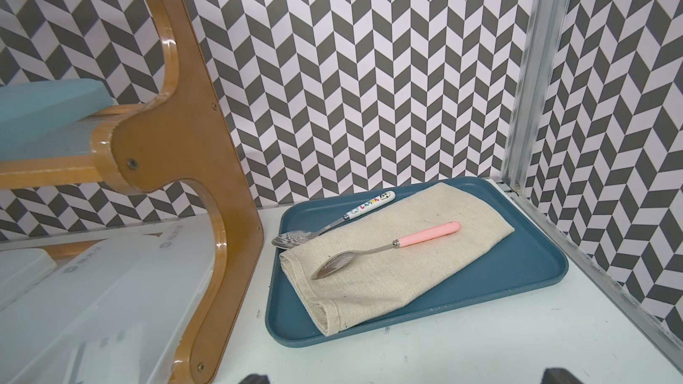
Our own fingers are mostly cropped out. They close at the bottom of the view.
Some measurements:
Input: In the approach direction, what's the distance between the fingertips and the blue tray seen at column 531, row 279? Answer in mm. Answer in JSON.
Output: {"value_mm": 179}
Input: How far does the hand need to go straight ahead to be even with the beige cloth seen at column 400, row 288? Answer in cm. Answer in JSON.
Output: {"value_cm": 15.9}
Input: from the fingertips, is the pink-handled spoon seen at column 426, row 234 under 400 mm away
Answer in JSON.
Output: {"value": true}
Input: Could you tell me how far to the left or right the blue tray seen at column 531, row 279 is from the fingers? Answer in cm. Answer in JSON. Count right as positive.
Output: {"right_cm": 15.7}
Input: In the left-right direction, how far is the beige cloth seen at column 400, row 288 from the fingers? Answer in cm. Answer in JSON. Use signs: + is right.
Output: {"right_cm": 1.8}
